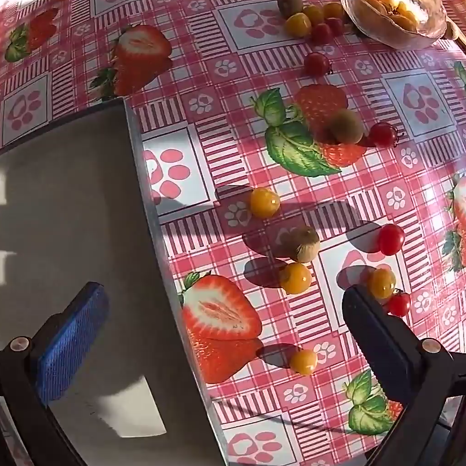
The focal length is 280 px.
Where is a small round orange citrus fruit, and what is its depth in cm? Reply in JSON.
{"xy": [262, 201], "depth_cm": 19.2}
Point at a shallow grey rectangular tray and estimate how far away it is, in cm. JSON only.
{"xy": [57, 212], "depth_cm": 20.8}
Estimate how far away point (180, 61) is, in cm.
23.0
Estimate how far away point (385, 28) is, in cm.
18.9
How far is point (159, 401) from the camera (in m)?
0.182
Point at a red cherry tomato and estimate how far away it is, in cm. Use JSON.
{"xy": [392, 237], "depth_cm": 18.4}
